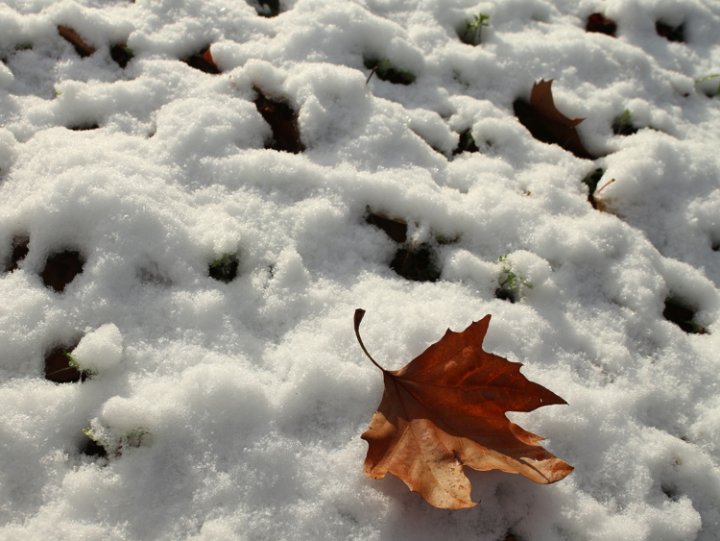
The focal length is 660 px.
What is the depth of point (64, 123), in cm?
57.7
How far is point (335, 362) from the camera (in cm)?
46.0
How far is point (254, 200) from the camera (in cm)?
52.8
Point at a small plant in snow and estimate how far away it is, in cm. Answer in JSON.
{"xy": [114, 437], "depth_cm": 42.5}
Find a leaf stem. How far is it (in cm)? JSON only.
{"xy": [360, 341], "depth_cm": 44.2}
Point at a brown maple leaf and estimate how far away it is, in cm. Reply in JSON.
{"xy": [456, 420], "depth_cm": 42.9}
